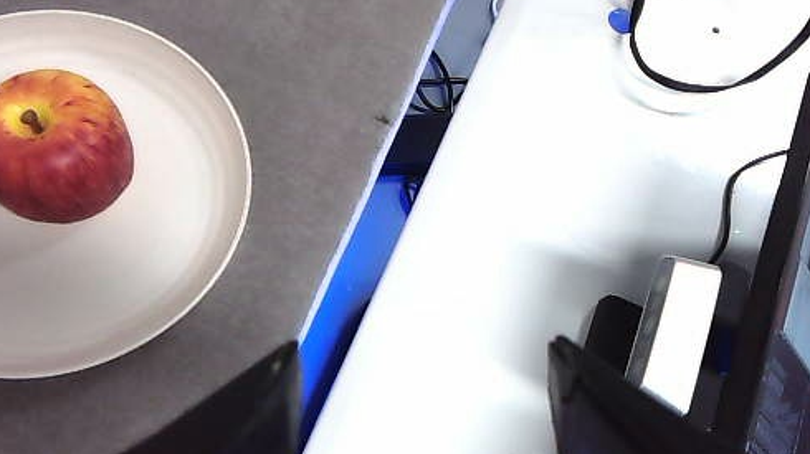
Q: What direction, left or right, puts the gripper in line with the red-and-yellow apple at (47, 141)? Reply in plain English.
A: Should be left.
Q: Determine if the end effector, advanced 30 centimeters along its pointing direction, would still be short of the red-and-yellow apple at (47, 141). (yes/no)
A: no
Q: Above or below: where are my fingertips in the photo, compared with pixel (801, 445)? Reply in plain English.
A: The fingertips appear above pixel (801, 445) in the photo.
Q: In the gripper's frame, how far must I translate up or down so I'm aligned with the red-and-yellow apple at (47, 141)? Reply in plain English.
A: It's 2.2 centimeters down in the gripper's frame.
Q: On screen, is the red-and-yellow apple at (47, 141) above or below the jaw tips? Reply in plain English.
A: The red-and-yellow apple at (47, 141) appears above the jaw tips in the picture.
